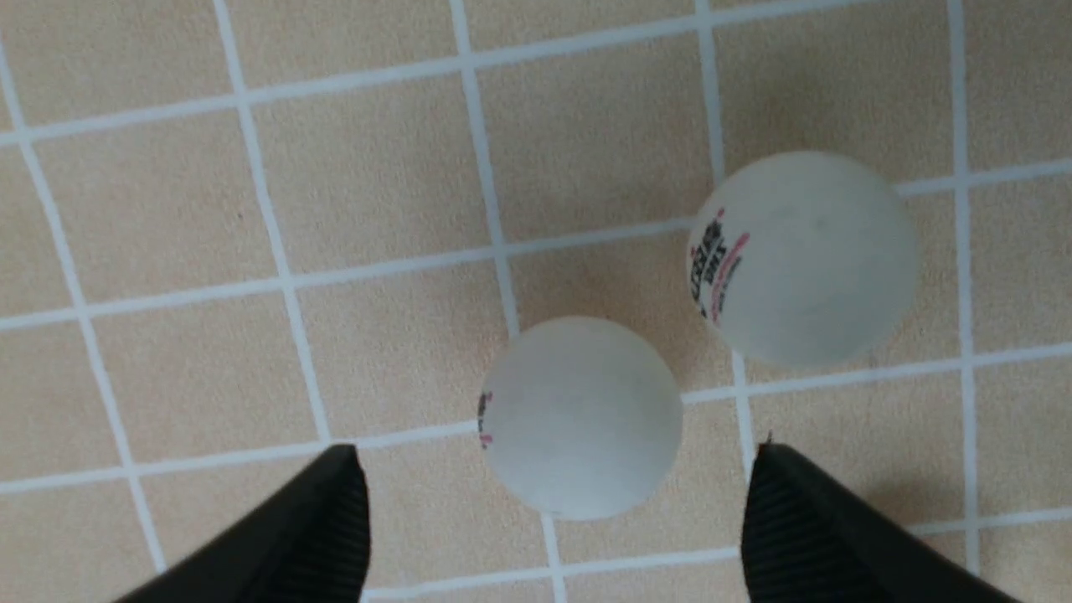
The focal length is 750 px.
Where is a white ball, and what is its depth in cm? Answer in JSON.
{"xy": [582, 409], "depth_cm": 13.2}
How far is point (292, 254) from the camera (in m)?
0.165
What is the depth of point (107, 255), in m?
0.167
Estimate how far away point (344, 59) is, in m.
0.155
